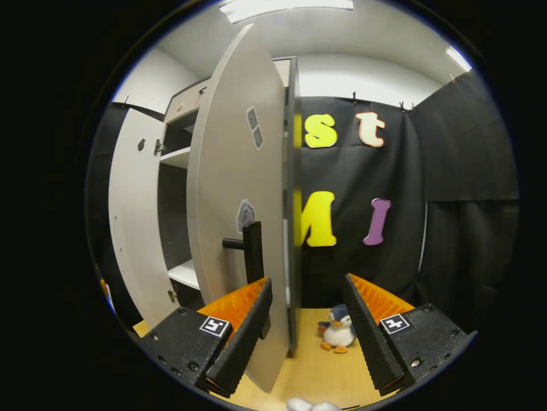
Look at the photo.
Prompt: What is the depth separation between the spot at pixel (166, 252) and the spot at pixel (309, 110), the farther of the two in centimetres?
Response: 26.3

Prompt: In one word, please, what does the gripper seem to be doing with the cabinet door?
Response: Opening

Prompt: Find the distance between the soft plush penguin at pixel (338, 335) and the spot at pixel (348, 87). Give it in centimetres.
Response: 153.3

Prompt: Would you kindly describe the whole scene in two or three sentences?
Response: A two-fingered gripper with orange parts and black-and-white markers reaches towards a tall, pale cabinet whose doors stand open. To the right, a plush toy sits on a light wooden surface in front of black cloth. Yellow, purple and white-and-orange letters hang on the cloth, and bright lights shine from the ceiling.

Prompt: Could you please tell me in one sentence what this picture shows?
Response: A fisheye view from a gripper shows a pale cabinet with open doors, a plush toy on a wooden surface, and colourful letters on a black backdrop.

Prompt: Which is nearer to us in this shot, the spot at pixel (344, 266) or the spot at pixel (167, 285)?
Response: spot at pixel (167, 285)

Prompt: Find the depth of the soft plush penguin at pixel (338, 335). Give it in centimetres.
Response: 43.8

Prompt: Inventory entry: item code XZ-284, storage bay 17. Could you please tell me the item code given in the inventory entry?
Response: XZ-284

